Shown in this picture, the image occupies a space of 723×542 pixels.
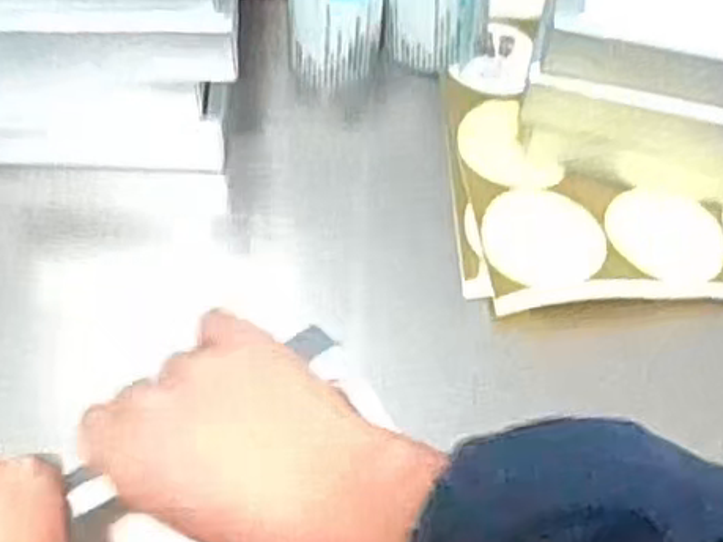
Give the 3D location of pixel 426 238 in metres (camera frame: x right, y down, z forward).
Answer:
(0.044, -0.022, 0.654)

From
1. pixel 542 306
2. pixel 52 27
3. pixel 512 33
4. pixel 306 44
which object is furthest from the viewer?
pixel 512 33

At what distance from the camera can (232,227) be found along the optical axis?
69.2 cm

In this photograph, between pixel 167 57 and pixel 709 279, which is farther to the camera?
pixel 709 279

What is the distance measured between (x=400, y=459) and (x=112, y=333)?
413 millimetres

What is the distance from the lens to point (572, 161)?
66.6 cm

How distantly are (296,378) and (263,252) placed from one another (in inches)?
14.01

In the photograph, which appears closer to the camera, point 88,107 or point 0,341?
point 88,107

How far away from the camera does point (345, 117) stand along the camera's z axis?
734 millimetres

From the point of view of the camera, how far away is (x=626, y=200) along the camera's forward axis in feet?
2.128

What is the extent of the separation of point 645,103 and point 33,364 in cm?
45.1

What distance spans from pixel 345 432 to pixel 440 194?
35.7cm

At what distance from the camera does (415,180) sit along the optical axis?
679 mm

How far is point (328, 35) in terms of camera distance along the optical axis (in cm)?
66.2

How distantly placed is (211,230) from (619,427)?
446 mm

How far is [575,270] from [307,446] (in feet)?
1.046

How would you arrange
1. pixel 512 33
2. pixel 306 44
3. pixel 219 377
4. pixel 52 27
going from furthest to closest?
1. pixel 512 33
2. pixel 306 44
3. pixel 52 27
4. pixel 219 377

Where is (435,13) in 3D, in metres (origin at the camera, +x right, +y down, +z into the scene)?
(0.051, -0.178, 0.666)

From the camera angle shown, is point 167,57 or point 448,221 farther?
point 448,221

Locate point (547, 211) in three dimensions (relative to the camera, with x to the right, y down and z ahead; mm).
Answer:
(121, -38, 628)

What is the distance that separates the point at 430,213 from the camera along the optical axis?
661mm

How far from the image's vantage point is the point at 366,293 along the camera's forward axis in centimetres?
66.1

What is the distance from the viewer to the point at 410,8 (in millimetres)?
667
